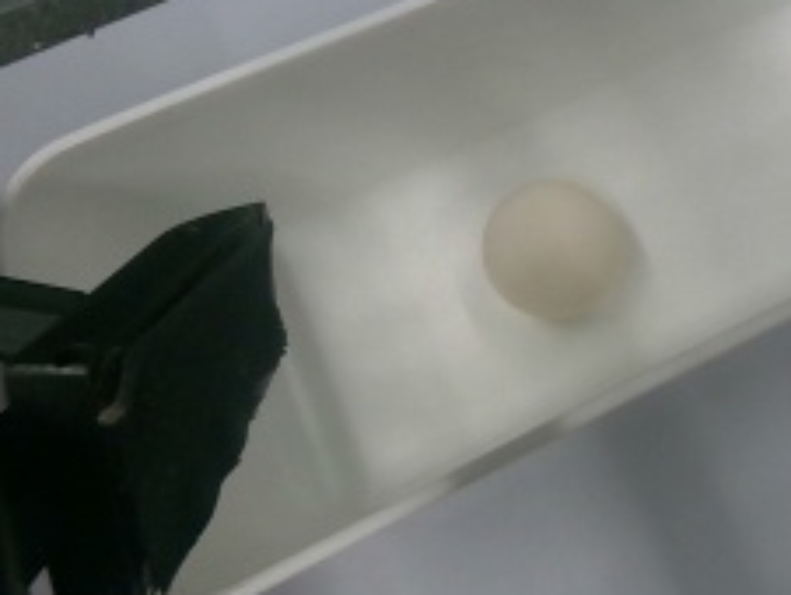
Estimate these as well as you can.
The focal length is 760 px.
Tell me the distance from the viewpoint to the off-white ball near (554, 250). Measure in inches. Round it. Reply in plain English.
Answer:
Maybe 10 inches.
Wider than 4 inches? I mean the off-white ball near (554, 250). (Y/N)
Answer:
N
